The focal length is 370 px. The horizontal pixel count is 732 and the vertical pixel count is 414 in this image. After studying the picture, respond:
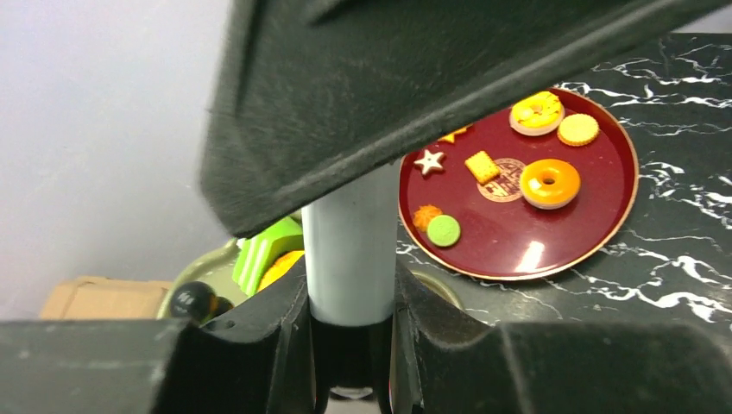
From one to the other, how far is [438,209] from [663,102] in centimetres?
32.1

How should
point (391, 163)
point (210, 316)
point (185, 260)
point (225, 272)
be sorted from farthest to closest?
point (185, 260), point (225, 272), point (210, 316), point (391, 163)

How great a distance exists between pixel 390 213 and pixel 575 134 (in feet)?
1.670

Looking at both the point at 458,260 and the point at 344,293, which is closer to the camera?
the point at 344,293

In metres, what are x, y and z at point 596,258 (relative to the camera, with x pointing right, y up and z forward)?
(0.278, -0.056, 0.433)

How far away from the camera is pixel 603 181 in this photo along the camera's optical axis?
464 mm

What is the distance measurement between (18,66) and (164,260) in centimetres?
31.7

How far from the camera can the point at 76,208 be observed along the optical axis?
502 millimetres

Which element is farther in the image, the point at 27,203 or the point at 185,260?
the point at 185,260

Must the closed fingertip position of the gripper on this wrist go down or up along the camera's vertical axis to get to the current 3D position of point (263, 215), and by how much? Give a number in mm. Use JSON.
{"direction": "up", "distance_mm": 17}

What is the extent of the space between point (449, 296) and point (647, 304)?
0.690ft

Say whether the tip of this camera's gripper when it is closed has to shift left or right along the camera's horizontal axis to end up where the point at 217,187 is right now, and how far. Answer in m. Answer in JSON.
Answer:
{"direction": "left", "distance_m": 0.019}

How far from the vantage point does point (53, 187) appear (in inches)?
18.83

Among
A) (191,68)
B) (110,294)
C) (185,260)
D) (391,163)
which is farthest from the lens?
(185,260)

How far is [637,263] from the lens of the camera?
16.29 inches

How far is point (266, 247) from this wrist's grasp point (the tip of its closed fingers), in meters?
0.138

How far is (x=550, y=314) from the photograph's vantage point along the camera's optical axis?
42.7 cm

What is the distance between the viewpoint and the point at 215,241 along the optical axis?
2.210 ft

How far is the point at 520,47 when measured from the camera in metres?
0.048

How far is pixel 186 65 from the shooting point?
21.95 inches

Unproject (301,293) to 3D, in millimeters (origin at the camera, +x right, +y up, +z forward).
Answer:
(-14, -21, 94)

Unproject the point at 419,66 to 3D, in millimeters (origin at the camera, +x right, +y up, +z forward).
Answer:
(8, 19, 50)

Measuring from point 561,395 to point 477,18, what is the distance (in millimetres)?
44

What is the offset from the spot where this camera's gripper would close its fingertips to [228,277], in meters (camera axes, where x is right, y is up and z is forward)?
(-0.112, -0.041, 0.176)

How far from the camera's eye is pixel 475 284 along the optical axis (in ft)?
1.566

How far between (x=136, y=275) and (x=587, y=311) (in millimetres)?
629

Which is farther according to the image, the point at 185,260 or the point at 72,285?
the point at 185,260
